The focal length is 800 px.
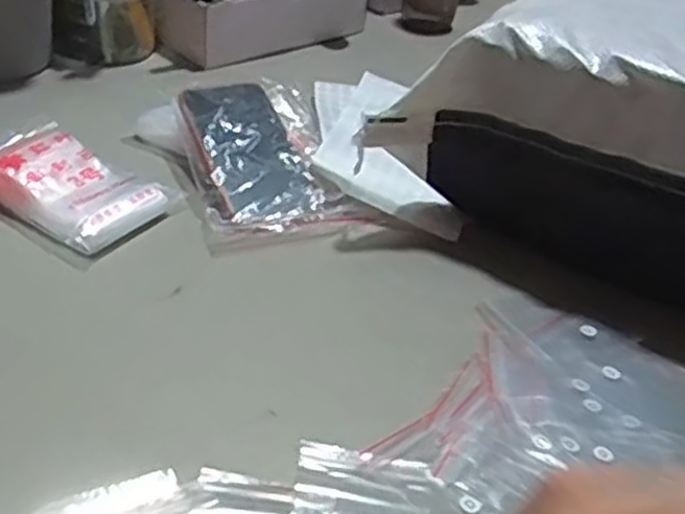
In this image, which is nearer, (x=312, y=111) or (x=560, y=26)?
(x=560, y=26)

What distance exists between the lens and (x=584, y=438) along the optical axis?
1.466 feet

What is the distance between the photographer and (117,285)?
20.16 inches

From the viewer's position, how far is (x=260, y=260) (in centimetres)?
54.5

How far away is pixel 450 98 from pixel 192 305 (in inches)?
8.92

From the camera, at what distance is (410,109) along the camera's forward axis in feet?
1.82

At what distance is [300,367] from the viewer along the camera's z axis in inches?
18.87

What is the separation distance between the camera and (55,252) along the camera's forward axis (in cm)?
52.9

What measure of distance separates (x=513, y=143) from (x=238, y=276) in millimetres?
208

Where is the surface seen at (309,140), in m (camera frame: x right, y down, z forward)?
(-0.029, -0.098, 0.658)

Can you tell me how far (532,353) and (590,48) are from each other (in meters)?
0.20

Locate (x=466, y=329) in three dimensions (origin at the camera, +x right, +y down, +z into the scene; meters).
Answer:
(0.077, 0.045, 0.520)

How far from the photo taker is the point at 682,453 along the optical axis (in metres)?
0.45

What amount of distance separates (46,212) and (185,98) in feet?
0.51

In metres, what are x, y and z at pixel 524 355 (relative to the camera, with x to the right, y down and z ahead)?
(0.108, 0.058, 0.493)

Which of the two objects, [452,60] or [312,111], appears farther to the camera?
[312,111]

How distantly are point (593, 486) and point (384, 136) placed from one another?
13.37 inches

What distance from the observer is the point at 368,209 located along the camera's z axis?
0.60m

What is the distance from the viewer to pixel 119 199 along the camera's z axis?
559 millimetres

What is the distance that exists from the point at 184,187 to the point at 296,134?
104 mm

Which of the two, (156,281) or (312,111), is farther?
(312,111)
